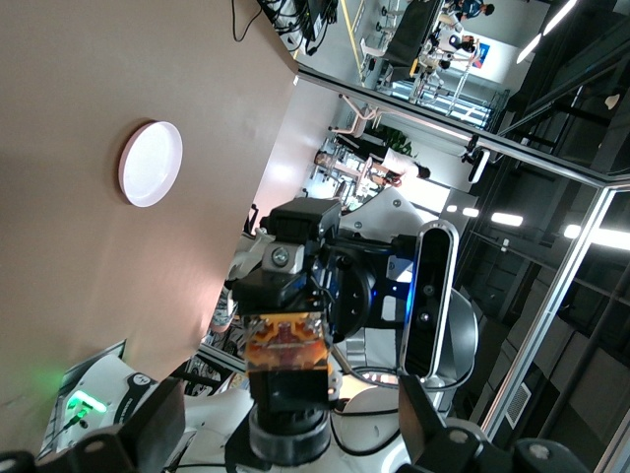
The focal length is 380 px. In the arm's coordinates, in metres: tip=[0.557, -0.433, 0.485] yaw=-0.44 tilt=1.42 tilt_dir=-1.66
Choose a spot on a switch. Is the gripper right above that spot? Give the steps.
Switch: at (285, 340)
Going straight down, the gripper lands: left of the image
Offset right in the image ≈ 0.016 m
Offset up in the image ≈ -0.042 m
Image right, in the arm's axes = (cos(yaw), sin(yaw)) = (cos(-0.44), sin(-0.44)) = (0.905, -0.426)
Image up, in the arm's axes = (-sin(yaw), cos(yaw)) = (0.426, 0.905)
Move = offset right × image right + offset up × image up = 0.016 × (0.905, -0.426) + (-0.042) × (0.426, 0.905) = (-0.003, -0.045) m
New position = tip + move = (0.557, -0.433) + (-0.003, -0.045) = (0.554, -0.478) m
Length of the move = √((-0.003)² + (-0.045)²) = 0.045 m
Lined up (within 0.02 m)? 0.045 ≥ 0.02, so no
